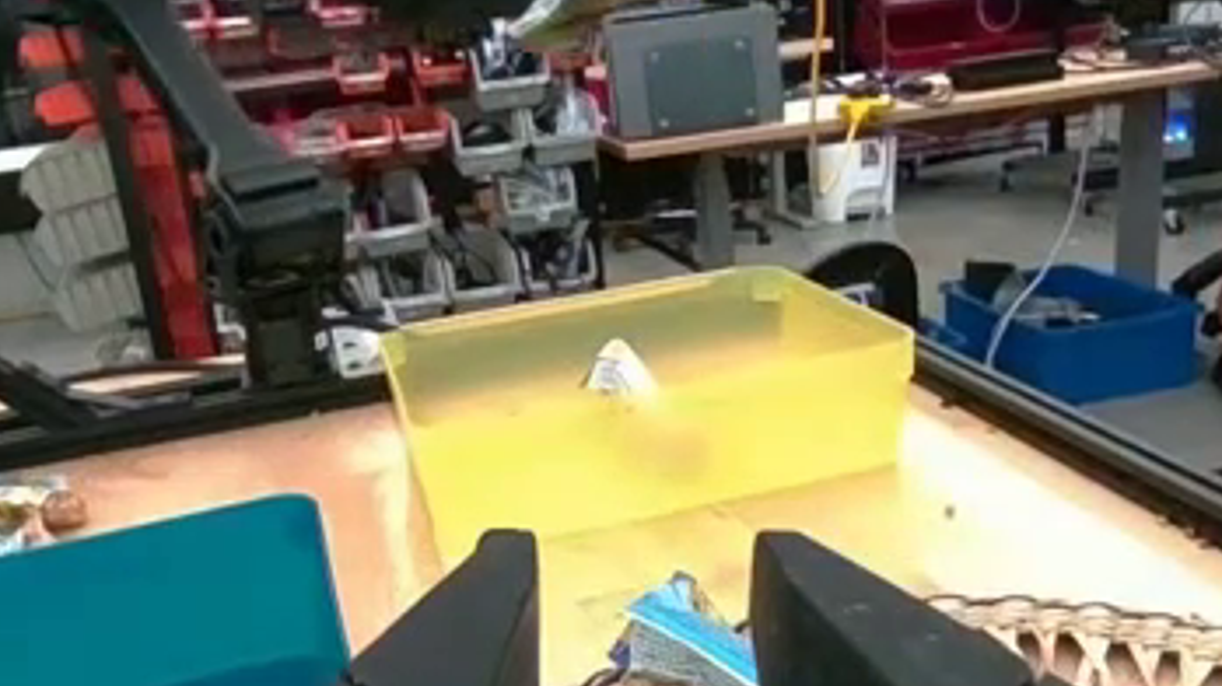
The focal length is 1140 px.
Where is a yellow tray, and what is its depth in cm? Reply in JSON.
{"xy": [761, 411], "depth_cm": 53.8}
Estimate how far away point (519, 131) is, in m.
2.420
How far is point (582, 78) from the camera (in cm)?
252.7
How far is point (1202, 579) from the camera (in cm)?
43.4
